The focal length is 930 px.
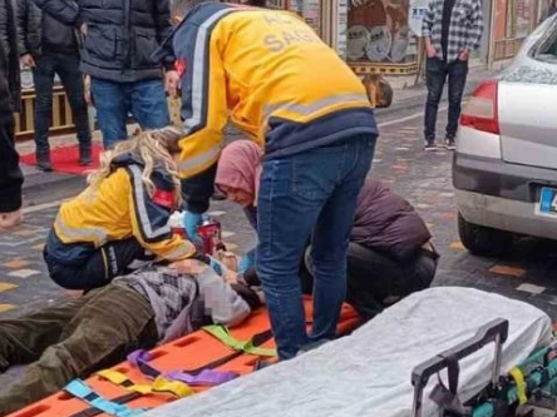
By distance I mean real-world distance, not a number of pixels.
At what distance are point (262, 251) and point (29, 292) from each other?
82.3 inches

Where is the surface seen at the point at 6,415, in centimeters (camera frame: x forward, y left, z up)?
(337, 96, -74)

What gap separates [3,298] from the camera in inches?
198

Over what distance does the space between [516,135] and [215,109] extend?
192cm

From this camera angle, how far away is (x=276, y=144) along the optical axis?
133 inches

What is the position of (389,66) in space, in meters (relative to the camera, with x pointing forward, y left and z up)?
(16.40, -1.98, 2.52)

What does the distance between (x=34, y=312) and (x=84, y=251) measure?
0.34 metres

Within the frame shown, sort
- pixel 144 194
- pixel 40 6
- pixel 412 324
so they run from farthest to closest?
pixel 40 6 > pixel 144 194 > pixel 412 324

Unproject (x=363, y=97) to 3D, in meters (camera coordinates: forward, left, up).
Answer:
(3.58, -0.33, 0.43)

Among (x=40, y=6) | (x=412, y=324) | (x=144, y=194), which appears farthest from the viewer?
(x=40, y=6)

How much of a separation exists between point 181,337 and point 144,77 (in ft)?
10.9

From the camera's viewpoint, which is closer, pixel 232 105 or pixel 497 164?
pixel 232 105

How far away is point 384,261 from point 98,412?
155cm

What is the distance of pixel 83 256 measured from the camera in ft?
13.9

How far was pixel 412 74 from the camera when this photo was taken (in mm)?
17041

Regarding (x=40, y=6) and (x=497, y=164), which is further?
(x=40, y=6)

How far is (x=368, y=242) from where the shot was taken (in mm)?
4241

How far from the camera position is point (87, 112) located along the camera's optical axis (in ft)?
28.5

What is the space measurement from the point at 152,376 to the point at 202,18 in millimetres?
1368

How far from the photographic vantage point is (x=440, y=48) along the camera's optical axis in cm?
983

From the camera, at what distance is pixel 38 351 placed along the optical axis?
4.02m

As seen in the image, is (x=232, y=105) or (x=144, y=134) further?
(x=144, y=134)

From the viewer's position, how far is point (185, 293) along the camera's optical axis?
4.07 meters
